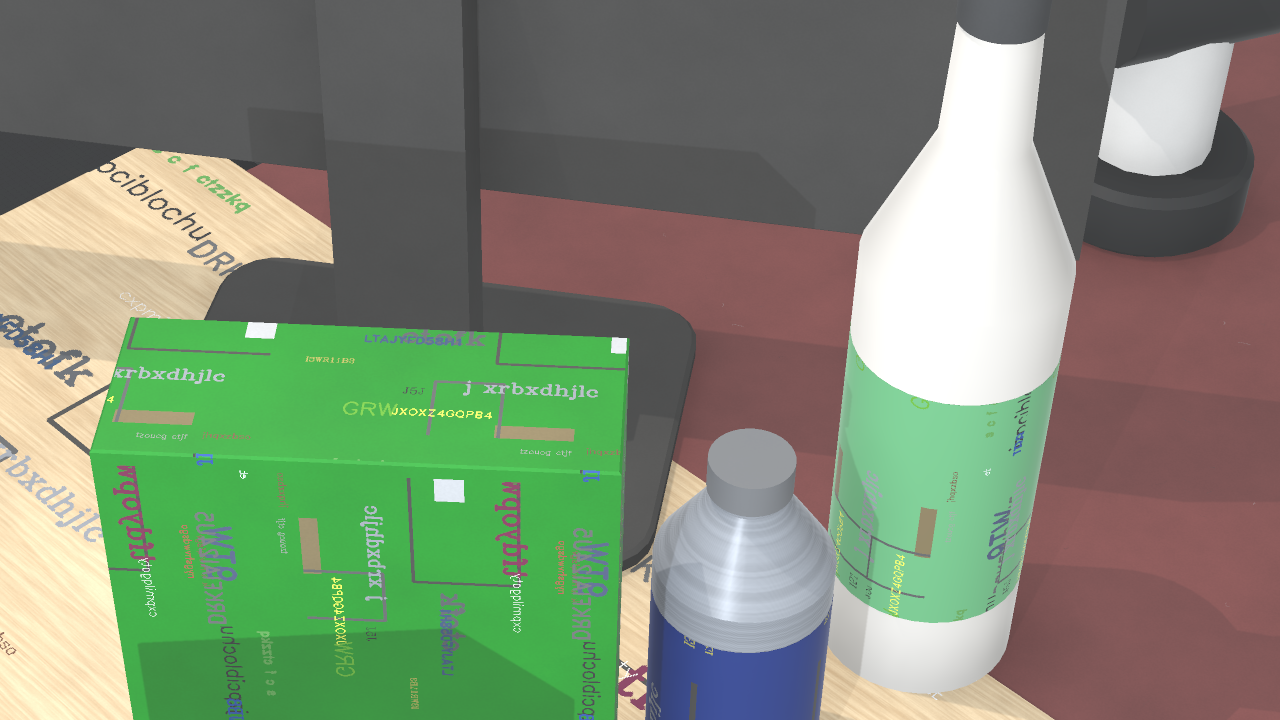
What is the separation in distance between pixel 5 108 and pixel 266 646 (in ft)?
1.001

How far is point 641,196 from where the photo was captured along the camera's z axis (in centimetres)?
95.5

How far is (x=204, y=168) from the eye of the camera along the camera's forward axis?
1.188 metres

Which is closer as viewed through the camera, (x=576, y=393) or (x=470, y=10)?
(x=576, y=393)

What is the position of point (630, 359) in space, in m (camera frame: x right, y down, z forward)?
(-0.004, 0.000, 1.072)

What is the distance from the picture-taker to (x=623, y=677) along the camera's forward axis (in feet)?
3.095

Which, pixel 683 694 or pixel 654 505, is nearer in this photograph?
pixel 683 694

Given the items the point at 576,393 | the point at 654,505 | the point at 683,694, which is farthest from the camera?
the point at 654,505

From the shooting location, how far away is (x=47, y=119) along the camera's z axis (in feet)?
3.210

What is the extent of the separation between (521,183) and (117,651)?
0.242m

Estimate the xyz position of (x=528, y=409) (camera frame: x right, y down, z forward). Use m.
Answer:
(-0.035, 0.015, 0.751)

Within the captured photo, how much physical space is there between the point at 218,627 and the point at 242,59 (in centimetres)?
26.1

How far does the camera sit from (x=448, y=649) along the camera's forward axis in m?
0.783

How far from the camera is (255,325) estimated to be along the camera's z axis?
0.778 meters

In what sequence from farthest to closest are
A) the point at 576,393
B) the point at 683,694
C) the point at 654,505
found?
the point at 654,505 → the point at 683,694 → the point at 576,393

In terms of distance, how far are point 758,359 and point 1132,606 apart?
0.209 m

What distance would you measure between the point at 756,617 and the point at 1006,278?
0.467ft

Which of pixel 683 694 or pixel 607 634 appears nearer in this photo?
pixel 607 634

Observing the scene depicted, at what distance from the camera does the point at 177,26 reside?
93.8 cm

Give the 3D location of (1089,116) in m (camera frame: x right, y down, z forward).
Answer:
(0.167, -0.090, 0.898)

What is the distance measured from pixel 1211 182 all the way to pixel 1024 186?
14.32 inches

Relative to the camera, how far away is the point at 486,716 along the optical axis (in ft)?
2.638

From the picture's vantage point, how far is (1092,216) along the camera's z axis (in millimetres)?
1148
